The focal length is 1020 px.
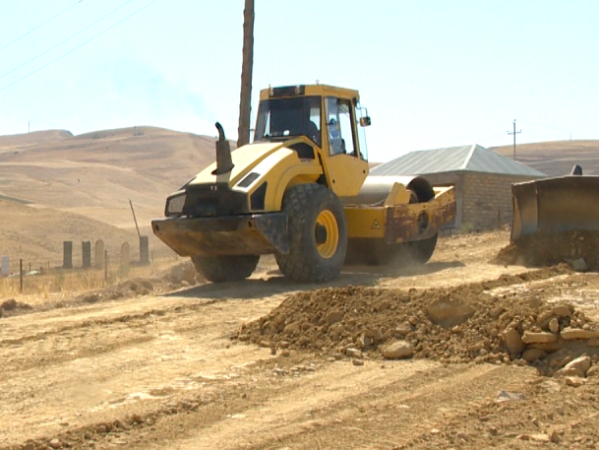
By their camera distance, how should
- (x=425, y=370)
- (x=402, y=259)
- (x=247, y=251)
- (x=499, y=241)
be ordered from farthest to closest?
(x=499, y=241) → (x=402, y=259) → (x=247, y=251) → (x=425, y=370)

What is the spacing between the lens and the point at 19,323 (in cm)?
1162

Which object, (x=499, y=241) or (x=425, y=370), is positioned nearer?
(x=425, y=370)

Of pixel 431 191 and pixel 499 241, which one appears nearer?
pixel 431 191

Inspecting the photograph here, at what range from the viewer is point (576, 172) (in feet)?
51.6

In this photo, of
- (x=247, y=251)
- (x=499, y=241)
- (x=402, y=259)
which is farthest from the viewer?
(x=499, y=241)

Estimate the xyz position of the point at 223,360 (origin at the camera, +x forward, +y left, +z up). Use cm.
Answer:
(885, 66, -117)

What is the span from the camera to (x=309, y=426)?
6.49 meters

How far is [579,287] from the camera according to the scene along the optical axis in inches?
486

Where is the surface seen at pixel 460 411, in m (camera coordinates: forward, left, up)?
(6.81, -1.07, -1.24)

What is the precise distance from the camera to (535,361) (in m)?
8.14

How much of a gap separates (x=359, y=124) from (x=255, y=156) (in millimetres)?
2464

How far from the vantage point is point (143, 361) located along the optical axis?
28.7 feet

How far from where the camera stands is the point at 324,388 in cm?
764

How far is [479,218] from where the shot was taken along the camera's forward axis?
32.4 metres

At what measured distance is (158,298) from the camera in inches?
540

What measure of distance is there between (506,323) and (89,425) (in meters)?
3.72

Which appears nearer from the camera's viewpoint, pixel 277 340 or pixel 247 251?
pixel 277 340

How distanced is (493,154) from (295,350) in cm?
2770

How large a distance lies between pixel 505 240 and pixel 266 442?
15.7 meters

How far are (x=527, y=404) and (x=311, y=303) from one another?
3561 mm

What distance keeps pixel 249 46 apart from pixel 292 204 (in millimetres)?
7278

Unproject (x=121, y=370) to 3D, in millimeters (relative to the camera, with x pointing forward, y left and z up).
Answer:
(8375, 1460, -1193)
